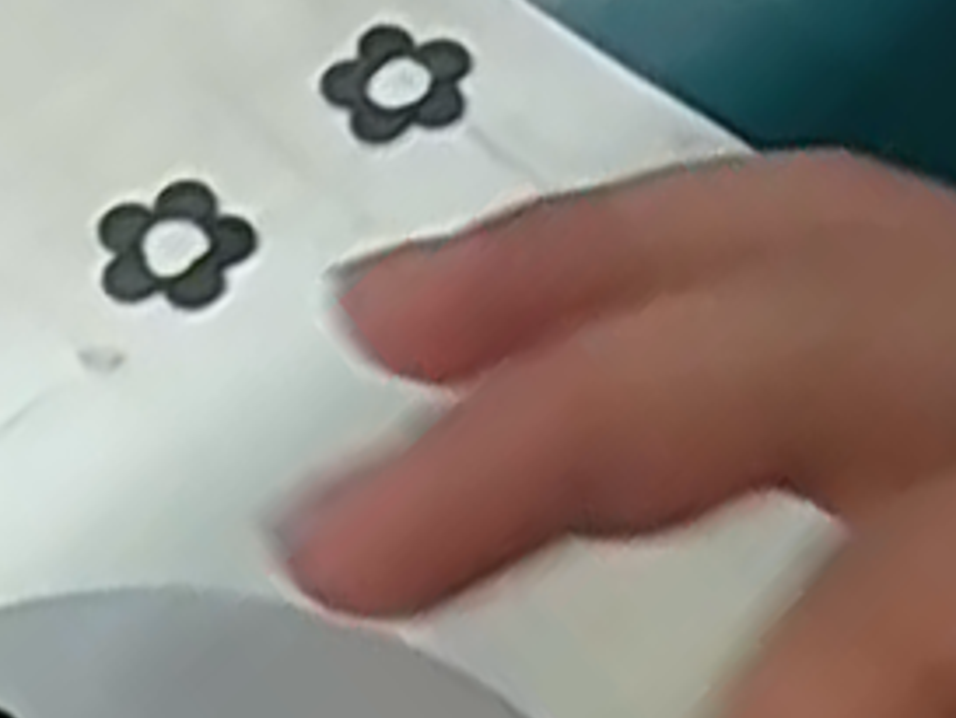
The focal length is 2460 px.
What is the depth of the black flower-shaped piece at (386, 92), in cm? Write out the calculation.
Opposite edges: (319, 78), (468, 78)
Physical size ≈ 2.7 cm
Size in the image = 468 - 319 = 149 px
Distance from the camera = focal length * physical size / size in the image = 2460 * 2.7 / 149 = 44.6 cm
